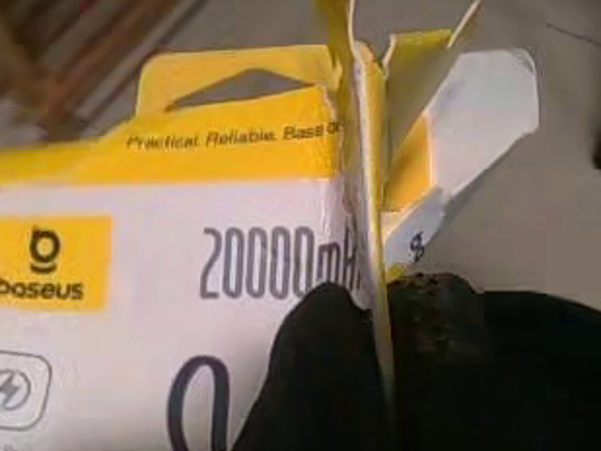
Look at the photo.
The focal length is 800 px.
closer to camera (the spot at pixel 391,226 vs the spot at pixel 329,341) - The spot at pixel 329,341
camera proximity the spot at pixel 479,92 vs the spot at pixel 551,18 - The spot at pixel 479,92
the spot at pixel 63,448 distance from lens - 11.9 centimeters
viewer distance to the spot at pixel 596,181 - 81.5 centimeters
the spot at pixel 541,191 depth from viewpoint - 81.1 centimeters
